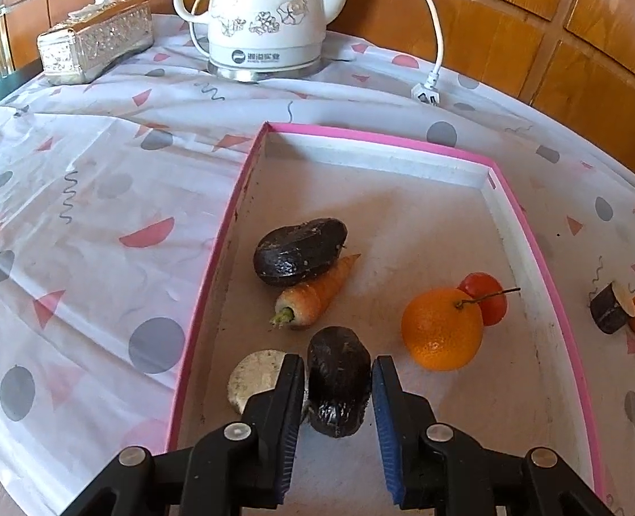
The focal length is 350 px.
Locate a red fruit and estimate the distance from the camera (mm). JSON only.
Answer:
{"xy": [486, 296], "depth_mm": 161}

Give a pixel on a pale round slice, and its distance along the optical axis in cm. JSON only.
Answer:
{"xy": [256, 378], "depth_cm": 12.9}

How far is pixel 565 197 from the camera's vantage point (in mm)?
305

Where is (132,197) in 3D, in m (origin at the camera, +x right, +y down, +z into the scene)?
(-0.135, -0.045, 0.227)

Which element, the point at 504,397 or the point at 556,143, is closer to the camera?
the point at 504,397

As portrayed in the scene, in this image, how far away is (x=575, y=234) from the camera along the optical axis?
0.270 metres

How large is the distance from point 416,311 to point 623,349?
0.669ft

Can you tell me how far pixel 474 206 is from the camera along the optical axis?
25.3 cm

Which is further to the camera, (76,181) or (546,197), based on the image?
(546,197)

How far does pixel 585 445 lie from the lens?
0.373 feet

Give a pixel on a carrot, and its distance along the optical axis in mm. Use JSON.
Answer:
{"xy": [319, 296], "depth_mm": 164}

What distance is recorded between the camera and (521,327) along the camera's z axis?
184mm

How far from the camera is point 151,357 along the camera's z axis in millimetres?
152

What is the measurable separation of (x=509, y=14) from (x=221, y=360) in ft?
1.676

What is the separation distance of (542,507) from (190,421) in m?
0.126

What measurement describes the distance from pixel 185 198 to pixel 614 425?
335mm

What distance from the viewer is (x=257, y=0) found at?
30.0 cm

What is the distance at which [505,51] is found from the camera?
0.367m

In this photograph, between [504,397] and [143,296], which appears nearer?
[504,397]

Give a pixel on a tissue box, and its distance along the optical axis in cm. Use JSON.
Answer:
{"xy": [95, 40], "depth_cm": 35.3}

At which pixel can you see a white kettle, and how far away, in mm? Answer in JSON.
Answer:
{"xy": [265, 20], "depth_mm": 315}

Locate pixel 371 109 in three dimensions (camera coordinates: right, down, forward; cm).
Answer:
(4.9, -14.1, 30.6)

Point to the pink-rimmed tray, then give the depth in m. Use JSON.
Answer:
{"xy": [213, 277], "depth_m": 0.160}
